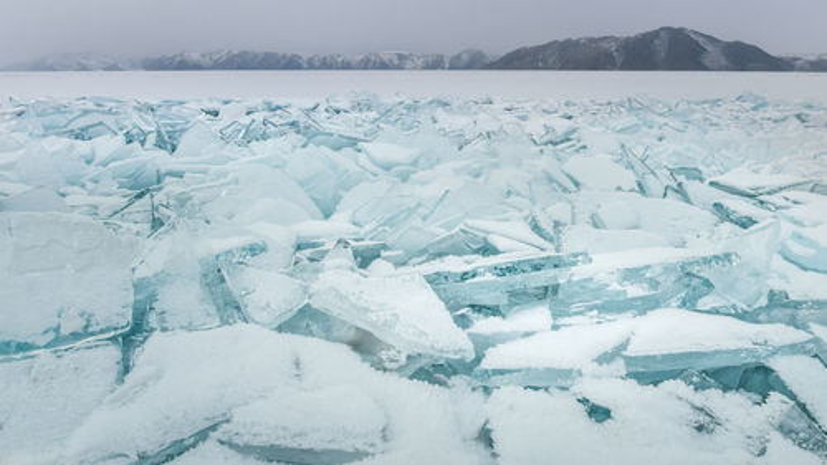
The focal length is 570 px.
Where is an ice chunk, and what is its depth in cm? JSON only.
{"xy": [703, 341], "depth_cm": 201.5}
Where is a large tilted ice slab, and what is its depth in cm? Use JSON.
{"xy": [639, 346], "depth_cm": 201.3}
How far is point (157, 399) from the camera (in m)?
1.788
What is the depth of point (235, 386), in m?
1.857
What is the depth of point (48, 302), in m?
2.154
